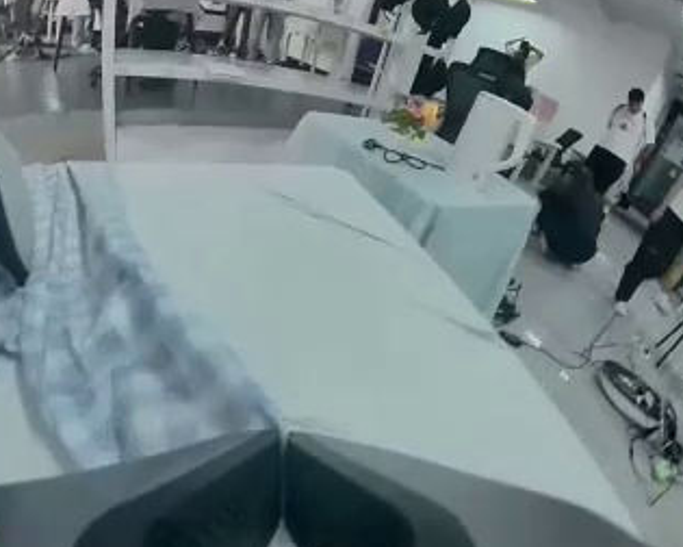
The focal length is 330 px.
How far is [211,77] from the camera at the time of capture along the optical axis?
4.286 feet

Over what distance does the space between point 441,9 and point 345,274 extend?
2106 millimetres

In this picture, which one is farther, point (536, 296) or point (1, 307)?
point (536, 296)

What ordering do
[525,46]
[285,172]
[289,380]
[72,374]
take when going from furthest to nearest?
[525,46], [285,172], [289,380], [72,374]

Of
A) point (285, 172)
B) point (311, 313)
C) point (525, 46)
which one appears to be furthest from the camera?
point (525, 46)

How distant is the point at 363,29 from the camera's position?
1.58 meters

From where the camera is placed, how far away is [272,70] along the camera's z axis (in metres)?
1.68

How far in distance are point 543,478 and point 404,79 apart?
2790 millimetres

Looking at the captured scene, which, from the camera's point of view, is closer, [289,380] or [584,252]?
[289,380]

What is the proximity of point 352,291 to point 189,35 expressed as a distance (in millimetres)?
2936

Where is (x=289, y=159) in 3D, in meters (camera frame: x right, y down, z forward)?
(-0.183, -0.417, 1.142)

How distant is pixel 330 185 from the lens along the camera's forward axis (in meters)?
0.41

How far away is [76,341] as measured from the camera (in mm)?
143

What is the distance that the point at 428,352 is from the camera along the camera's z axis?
0.24 metres

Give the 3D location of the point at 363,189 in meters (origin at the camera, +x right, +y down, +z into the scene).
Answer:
(0.030, -0.110, 0.427)

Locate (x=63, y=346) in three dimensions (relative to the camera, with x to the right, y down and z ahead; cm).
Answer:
(-15.0, 4.1, 13.8)

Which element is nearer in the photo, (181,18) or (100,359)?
(100,359)

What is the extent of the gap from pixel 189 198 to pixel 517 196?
1061 mm

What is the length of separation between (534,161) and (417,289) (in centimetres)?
346.7

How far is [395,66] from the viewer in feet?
7.55

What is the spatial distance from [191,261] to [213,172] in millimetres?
160

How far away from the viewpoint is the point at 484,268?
1.04 m

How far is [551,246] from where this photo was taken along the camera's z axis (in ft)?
8.15
